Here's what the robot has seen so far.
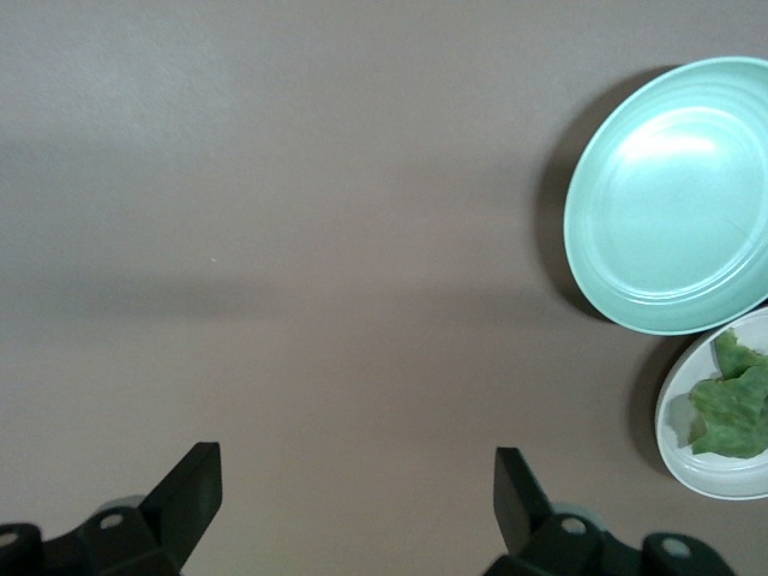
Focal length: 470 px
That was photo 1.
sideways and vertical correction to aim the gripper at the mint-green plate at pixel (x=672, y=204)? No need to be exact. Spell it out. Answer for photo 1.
two hundred twenty-seven millimetres to the right, one hundred thirteen millimetres up

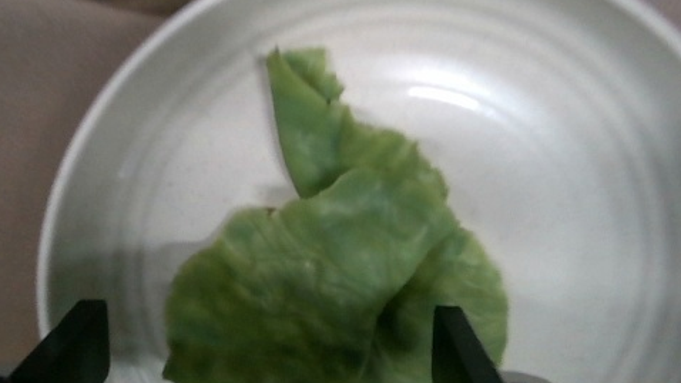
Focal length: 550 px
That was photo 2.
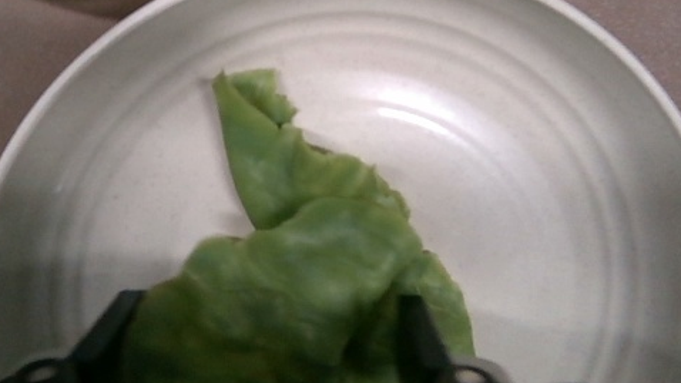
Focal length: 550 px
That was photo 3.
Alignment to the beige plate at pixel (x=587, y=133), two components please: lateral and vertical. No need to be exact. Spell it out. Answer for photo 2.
ninety-two millimetres to the right, sixty millimetres up

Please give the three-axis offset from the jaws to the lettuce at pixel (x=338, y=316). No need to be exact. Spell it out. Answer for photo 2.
nineteen millimetres to the right, twelve millimetres up, fifteen millimetres back

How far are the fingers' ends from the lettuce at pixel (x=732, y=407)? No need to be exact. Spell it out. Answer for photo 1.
three hundred ninety millimetres

